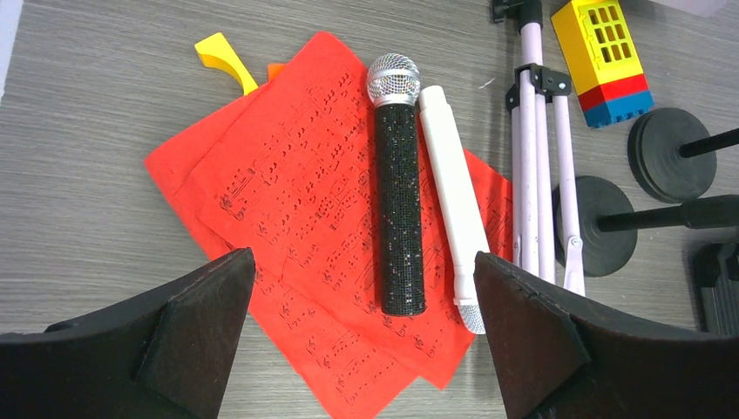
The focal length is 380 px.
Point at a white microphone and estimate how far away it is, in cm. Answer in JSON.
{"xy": [460, 211], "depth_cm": 34.3}
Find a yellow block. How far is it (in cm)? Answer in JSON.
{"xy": [596, 44], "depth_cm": 40.1}
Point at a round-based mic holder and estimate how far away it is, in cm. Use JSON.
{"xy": [673, 146], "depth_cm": 42.9}
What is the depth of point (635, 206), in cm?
42.9
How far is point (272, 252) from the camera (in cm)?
32.3
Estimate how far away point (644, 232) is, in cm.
42.8
